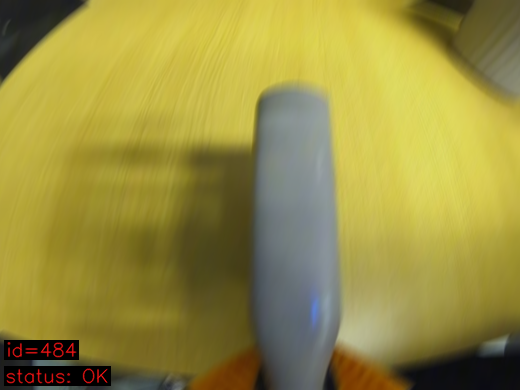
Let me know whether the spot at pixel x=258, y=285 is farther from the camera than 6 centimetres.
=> yes
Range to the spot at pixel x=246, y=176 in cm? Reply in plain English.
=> Looks like 19.6 centimetres.
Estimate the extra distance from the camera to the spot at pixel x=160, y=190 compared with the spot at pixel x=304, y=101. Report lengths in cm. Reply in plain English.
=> The gap is 6.8 centimetres.
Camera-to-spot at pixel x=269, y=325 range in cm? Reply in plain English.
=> About 9.1 centimetres.
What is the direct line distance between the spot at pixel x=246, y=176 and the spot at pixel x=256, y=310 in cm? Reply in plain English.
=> About 11.6 centimetres.
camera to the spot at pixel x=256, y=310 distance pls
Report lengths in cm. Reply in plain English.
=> Approximately 9.5 centimetres.
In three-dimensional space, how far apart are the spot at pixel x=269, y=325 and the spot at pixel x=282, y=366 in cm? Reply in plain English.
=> ~1.8 centimetres
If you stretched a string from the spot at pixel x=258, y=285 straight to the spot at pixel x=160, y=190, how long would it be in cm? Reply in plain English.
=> I'd say 12.1 centimetres.
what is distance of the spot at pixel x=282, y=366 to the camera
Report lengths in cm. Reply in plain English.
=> About 8.6 centimetres.
